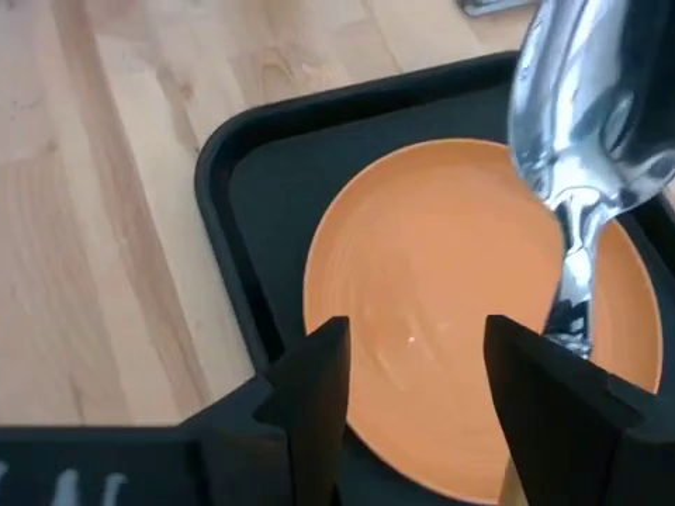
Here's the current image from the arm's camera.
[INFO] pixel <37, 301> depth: 30 cm
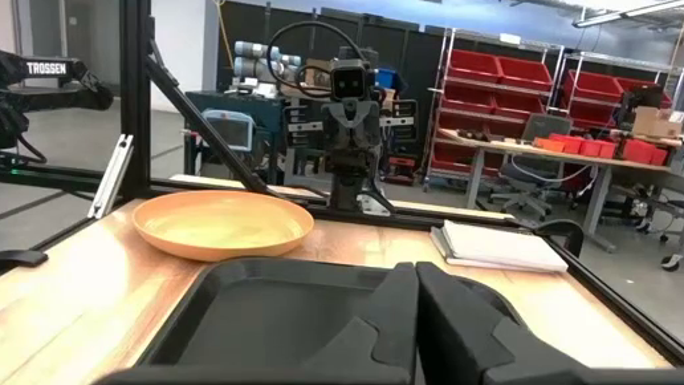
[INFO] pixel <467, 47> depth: 474 cm
